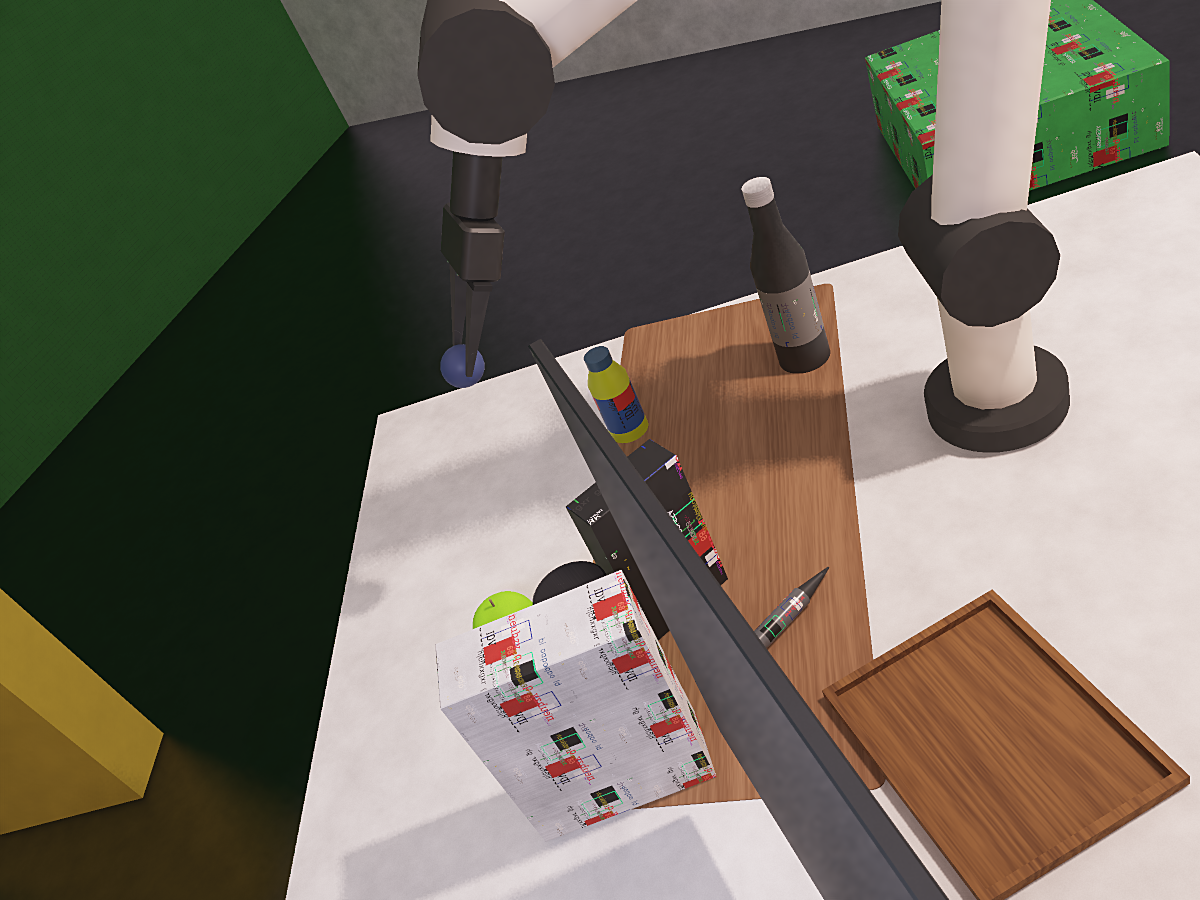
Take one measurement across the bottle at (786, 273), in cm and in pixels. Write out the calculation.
Actual size ≈ 5.8 cm
Endpoints: (755, 282), (808, 267)
Apparent size = √((808 - 755)² + (282 - 267)²) = 55 px
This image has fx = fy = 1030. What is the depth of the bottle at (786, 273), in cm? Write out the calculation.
Depth = focal length × actual size / apparent size = 1030 × 5.8 / 55 = 108.6 cm
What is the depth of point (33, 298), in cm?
334.0
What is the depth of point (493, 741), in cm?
77.2
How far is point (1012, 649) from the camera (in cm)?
84.1
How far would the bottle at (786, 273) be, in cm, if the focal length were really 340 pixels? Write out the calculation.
Depth = focal length × actual size / apparent size = 340 × 5.8 / 55 = 35.9 cm
